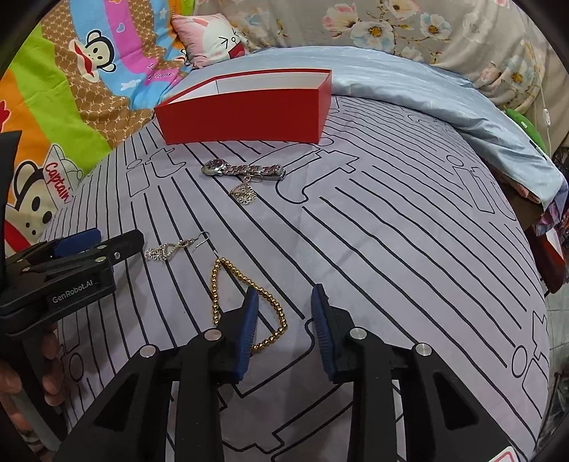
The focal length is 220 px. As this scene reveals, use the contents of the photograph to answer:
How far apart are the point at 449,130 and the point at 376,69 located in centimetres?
36.5

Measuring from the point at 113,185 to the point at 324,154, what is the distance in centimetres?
27.7

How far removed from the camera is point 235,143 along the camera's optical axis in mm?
249

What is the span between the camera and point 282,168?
195mm

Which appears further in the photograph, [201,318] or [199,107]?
[199,107]

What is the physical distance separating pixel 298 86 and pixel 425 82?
1.560 feet

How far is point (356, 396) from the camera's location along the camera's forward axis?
0.053 m

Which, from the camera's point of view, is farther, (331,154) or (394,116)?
(394,116)

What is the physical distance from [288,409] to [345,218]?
13.5 centimetres

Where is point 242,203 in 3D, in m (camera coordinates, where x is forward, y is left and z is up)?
(0.181, 0.037, 0.030)

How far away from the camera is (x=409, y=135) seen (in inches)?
9.75

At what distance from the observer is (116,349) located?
10.4cm

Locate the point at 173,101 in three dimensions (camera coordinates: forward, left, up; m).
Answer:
(0.258, 0.174, 0.212)

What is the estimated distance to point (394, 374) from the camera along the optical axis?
6.2cm

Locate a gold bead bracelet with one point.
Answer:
[272, 300]

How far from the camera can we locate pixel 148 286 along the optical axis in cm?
13.7

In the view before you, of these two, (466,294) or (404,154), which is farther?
(404,154)

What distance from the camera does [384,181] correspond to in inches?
7.28
